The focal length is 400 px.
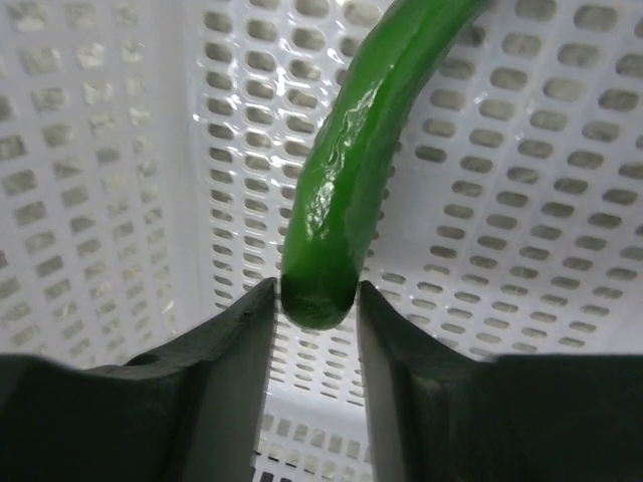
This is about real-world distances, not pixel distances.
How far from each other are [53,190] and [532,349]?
0.631 ft

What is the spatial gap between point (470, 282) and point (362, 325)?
6.0cm

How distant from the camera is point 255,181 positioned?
16.0cm

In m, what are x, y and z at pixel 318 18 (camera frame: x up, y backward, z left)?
(0.068, -0.122, 0.003)

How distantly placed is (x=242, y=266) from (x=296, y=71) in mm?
93

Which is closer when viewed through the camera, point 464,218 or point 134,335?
point 464,218

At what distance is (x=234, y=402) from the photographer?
8.8 centimetres

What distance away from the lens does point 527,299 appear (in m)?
0.16

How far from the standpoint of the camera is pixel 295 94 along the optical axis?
0.447 feet

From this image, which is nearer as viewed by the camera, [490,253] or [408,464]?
[408,464]

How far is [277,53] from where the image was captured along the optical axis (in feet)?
0.43

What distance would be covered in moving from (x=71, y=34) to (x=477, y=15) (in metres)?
0.11

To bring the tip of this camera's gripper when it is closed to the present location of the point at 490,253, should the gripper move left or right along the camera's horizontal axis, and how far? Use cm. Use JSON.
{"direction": "right", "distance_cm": 6.8}

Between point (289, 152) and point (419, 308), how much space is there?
0.289 feet

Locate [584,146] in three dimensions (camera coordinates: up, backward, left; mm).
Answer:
(29, -123, -81)

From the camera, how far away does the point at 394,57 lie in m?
0.10

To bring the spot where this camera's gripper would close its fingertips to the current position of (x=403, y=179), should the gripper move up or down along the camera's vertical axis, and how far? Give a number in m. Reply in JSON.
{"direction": "up", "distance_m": 0.040}

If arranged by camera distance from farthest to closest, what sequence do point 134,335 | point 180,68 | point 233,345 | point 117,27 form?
point 134,335
point 180,68
point 117,27
point 233,345

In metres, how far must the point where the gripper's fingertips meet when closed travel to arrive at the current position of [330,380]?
0.09

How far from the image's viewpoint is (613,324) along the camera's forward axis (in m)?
0.16

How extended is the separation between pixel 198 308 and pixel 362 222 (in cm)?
11.9

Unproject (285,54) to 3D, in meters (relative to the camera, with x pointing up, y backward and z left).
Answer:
(0.061, -0.130, 0.014)

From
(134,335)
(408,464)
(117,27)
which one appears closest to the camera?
(408,464)

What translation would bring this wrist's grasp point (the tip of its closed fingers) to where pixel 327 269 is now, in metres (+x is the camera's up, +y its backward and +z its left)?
(0.008, 0.020, -0.005)

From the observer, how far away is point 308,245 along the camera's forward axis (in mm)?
126

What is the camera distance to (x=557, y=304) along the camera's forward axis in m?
0.16

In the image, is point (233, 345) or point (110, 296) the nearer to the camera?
point (233, 345)
